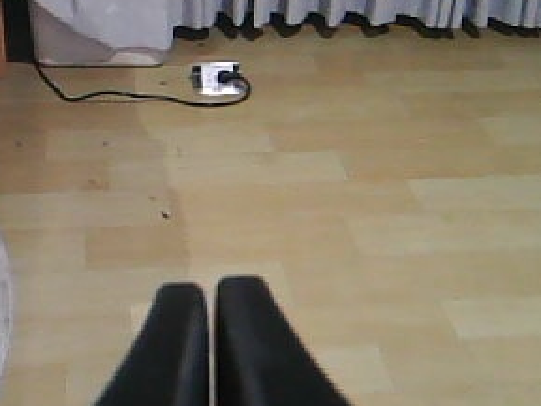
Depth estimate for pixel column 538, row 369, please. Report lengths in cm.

about 151.0 cm

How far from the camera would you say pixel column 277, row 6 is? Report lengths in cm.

about 247.9 cm

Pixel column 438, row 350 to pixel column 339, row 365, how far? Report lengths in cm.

about 16.6 cm

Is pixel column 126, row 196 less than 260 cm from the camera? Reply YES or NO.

YES

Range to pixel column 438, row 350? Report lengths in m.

about 1.525 m

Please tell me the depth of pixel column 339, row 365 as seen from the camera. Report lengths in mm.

about 1477 mm

